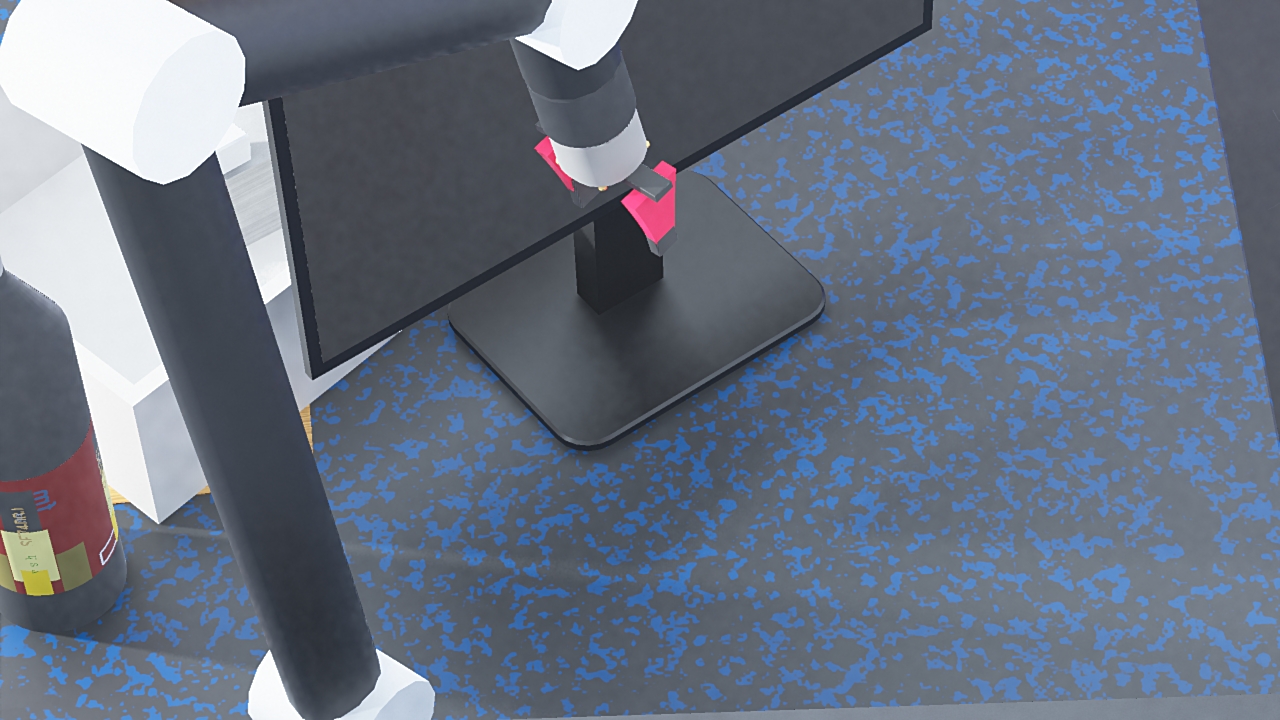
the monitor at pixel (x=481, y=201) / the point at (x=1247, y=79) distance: 5 ft
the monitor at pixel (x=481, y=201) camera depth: 7 ft
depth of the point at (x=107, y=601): 7 ft
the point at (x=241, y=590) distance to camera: 7 ft
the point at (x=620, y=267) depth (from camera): 7 ft
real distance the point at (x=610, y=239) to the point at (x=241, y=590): 1 ft
